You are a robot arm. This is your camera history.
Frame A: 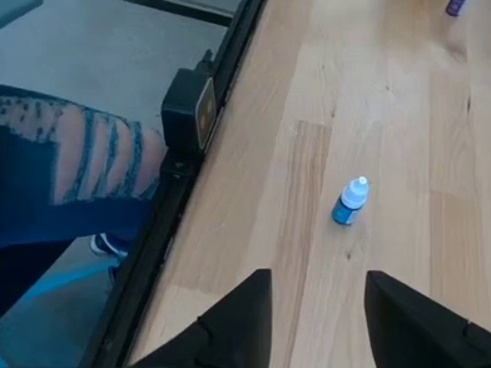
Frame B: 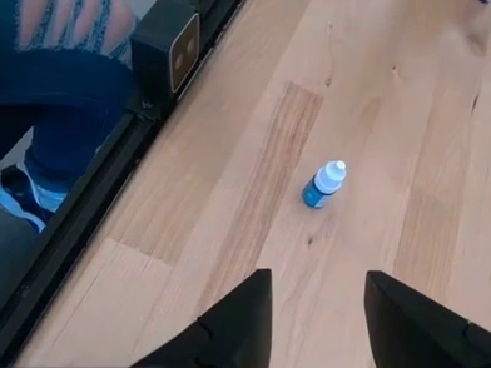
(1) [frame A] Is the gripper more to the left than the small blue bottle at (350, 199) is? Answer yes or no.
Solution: Yes.
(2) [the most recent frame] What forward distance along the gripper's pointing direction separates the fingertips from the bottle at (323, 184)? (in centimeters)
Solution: 16.5 cm.
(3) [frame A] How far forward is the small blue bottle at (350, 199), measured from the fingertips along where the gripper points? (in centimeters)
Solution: 18.7 cm.
